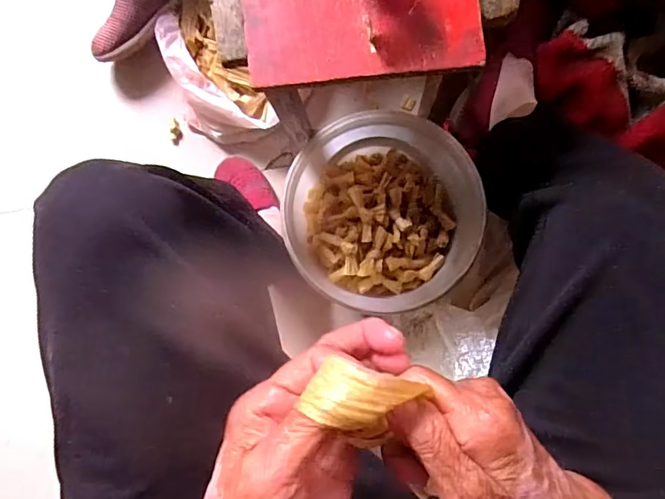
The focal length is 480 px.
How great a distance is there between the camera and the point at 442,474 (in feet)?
0.67

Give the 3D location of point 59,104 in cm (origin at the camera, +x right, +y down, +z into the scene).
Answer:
(-87.0, -46.6, 162.7)

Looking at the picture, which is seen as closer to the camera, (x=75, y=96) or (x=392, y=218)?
(x=392, y=218)

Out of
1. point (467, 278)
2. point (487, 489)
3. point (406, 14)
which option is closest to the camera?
point (487, 489)

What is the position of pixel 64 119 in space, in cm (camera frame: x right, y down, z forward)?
(-85.6, -41.9, 163.1)

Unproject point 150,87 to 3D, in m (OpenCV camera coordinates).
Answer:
(-0.285, -0.255, 0.787)

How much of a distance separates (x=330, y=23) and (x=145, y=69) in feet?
1.74

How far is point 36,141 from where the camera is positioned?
159.1 cm

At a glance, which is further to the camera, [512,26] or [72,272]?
[512,26]

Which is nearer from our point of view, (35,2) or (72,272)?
(72,272)

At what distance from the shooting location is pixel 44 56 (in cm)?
156.4

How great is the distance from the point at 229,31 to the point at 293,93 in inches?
9.32

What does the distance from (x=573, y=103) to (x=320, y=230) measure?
392 millimetres

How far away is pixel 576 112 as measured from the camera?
0.64 metres

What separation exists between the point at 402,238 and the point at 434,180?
10.5 centimetres

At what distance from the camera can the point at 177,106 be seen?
796mm

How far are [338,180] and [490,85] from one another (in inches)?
10.29

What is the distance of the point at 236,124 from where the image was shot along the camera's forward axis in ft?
2.42

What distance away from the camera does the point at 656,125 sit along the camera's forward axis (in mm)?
606

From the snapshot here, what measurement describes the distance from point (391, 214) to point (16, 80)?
1.43 metres

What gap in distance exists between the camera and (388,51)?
339 millimetres

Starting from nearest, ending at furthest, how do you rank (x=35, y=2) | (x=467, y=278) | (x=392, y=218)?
(x=467, y=278)
(x=392, y=218)
(x=35, y=2)

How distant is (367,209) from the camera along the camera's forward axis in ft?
2.12
